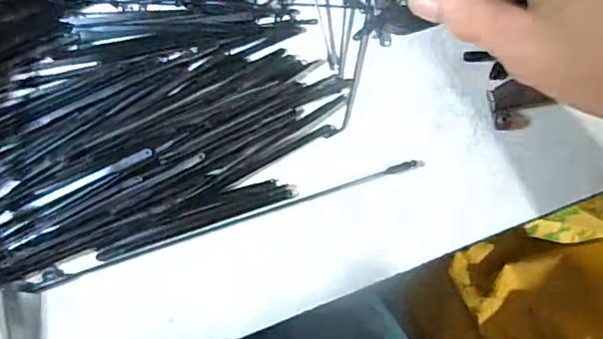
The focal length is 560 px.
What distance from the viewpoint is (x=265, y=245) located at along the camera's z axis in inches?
11.22

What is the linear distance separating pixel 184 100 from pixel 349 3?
0.101m

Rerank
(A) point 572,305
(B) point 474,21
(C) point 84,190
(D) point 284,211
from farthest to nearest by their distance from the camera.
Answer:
(A) point 572,305 > (D) point 284,211 > (C) point 84,190 > (B) point 474,21

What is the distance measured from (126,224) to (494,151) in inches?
7.78

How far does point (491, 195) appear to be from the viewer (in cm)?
30.3

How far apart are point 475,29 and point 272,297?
0.160 metres

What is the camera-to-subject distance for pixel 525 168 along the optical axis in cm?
30.6

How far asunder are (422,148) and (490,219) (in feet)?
0.177

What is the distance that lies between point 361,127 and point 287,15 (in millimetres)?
70

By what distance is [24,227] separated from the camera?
25.9 cm

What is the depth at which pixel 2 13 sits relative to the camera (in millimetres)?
262

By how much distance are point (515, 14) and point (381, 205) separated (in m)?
0.125

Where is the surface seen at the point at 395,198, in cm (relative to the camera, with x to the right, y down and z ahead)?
(5.0, 1.6, 29.6)

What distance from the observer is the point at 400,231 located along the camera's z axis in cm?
29.6

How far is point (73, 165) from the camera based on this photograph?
261 mm

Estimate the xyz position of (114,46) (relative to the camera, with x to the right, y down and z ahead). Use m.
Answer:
(-0.091, -0.060, 0.271)

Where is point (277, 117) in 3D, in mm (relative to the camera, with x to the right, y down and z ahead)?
(-13, -27, 286)

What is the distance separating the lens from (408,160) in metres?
0.298

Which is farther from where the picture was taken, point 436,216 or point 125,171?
point 436,216

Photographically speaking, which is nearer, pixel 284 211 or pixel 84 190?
pixel 84 190

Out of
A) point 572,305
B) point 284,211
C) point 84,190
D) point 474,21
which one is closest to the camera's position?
point 474,21

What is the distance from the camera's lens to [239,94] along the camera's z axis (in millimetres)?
282

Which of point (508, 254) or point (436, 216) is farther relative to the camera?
point (508, 254)
